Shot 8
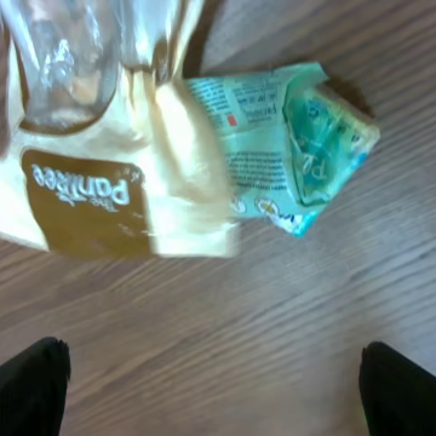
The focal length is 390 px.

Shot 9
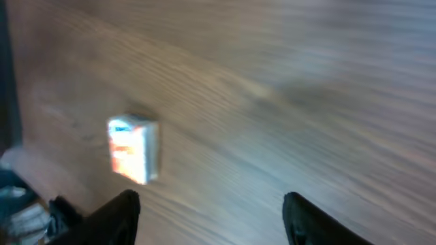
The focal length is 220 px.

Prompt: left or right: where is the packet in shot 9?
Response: Left

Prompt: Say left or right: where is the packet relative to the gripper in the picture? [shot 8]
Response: Right

